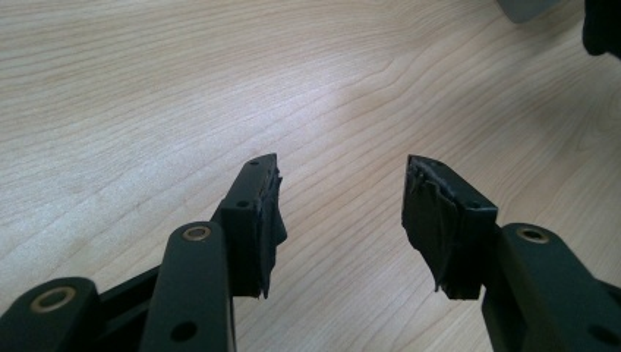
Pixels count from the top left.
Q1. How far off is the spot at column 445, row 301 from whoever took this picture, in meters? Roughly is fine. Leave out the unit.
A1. 0.17

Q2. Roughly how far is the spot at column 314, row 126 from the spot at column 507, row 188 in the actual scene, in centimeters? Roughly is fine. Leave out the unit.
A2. 14

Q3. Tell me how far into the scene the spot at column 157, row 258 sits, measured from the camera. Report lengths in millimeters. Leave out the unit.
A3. 123

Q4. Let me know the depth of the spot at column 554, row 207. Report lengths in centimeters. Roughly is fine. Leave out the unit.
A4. 23

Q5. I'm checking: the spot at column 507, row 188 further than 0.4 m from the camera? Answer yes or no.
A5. no

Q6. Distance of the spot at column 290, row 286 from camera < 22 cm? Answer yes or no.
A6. yes

